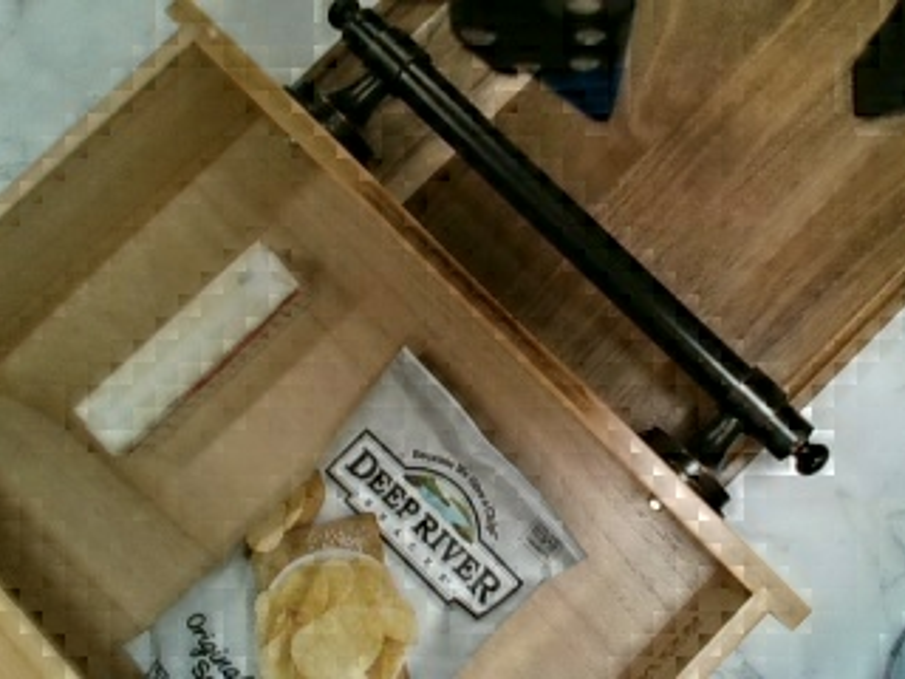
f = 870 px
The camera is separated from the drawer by 43.3 cm.
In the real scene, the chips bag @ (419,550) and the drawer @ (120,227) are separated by 22.0 cm, point to point.
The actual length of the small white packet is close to 11.4 cm.
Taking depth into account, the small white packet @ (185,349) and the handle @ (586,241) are 19.1 cm apart.
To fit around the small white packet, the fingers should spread 2.9 cm.
